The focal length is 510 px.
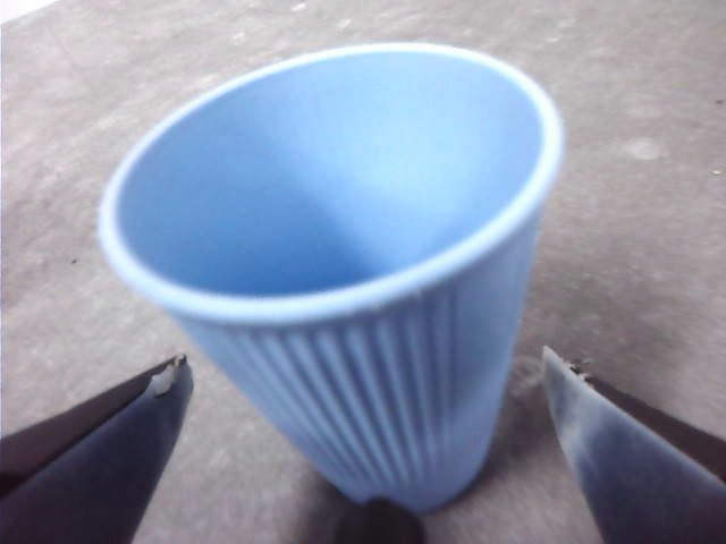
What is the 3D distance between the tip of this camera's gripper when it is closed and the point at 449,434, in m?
0.032

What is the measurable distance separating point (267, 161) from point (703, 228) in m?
0.179

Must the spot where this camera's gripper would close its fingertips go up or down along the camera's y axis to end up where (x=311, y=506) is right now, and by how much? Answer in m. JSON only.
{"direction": "down", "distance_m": 0.045}

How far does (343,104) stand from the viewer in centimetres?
12.6

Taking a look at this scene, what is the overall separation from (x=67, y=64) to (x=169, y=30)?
101mm

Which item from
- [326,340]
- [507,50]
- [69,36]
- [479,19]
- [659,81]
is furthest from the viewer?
[69,36]

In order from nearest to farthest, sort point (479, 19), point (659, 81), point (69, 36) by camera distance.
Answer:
point (659, 81) < point (479, 19) < point (69, 36)

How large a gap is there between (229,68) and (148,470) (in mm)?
372

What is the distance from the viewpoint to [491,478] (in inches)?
5.97

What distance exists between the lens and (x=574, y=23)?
362mm

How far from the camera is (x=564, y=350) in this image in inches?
7.02

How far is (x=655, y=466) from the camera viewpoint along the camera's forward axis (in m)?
0.093

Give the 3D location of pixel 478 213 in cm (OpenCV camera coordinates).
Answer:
(2.5, -1.3, 12.1)

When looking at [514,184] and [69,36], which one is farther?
[69,36]

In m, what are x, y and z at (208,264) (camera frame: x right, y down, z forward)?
(-0.037, -0.001, 0.116)

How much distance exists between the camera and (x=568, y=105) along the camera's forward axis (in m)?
0.287

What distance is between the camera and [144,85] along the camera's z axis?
416 millimetres

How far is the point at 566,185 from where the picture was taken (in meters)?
0.240

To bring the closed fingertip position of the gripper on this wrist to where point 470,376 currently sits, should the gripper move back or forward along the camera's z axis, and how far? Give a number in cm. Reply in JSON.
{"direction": "back", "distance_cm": 4.1}

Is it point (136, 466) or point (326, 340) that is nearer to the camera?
point (326, 340)

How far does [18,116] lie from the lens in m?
0.416

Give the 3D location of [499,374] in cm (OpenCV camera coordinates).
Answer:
(2.7, 2.2, 10.8)

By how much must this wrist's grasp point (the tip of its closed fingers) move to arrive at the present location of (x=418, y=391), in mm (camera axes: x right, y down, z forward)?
(8, -5, -47)

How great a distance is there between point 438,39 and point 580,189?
0.206m

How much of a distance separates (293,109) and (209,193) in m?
0.029

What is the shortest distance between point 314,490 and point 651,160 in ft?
0.685
